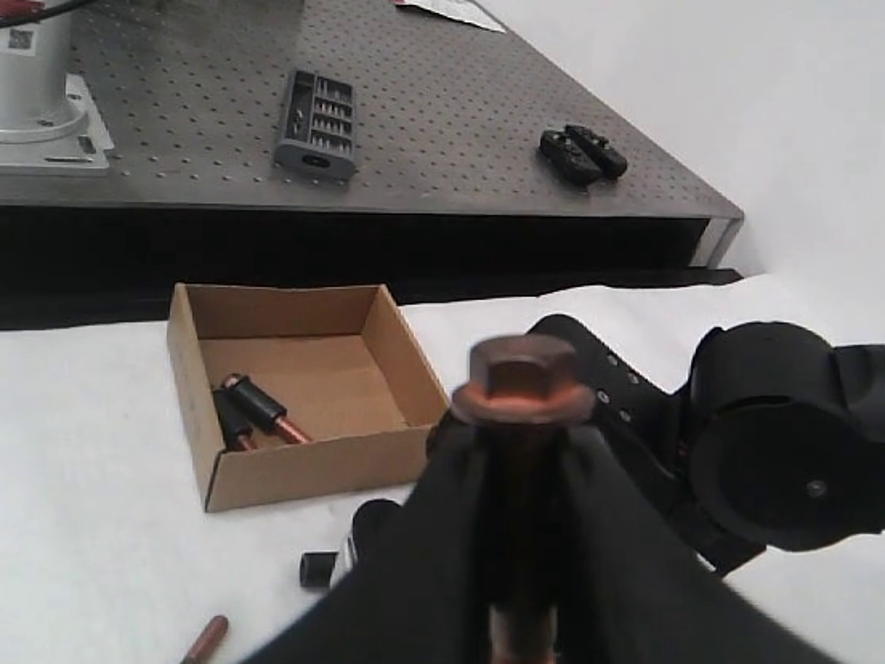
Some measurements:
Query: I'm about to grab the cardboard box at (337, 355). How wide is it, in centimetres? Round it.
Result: About 16 cm
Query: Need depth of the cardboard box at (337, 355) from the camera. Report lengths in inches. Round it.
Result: About 23 in
